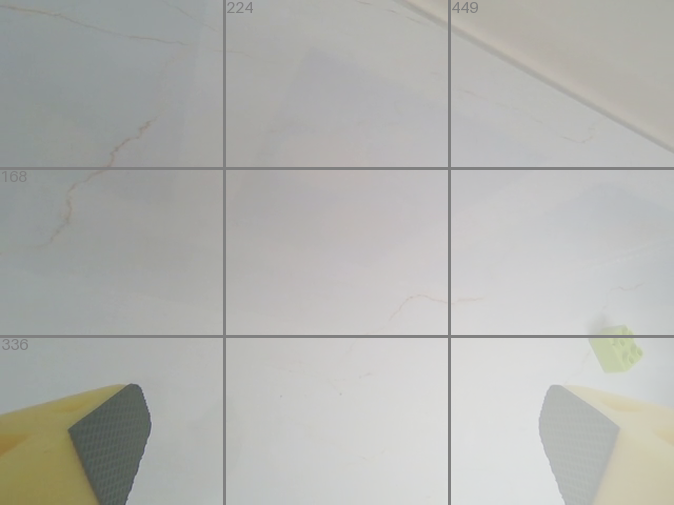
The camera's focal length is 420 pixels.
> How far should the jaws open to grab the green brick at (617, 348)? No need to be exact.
Just about 0.04 metres.
